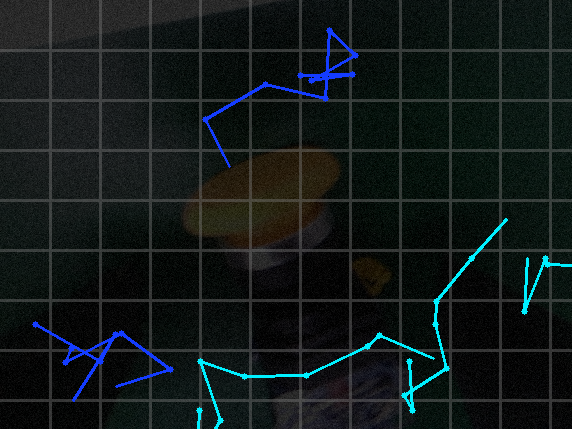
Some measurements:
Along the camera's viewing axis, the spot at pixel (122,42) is 9.4 centimetres out.
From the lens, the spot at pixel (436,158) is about 11.6 centimetres away.
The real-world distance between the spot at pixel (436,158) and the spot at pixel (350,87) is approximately 3.1 centimetres.
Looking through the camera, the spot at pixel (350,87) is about 10.6 centimetres away.
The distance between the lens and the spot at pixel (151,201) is 10.6 centimetres.
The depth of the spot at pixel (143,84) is 9.7 centimetres.
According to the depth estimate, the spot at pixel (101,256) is 10.9 centimetres from the camera.
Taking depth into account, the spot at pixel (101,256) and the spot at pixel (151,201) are 1.9 centimetres apart.
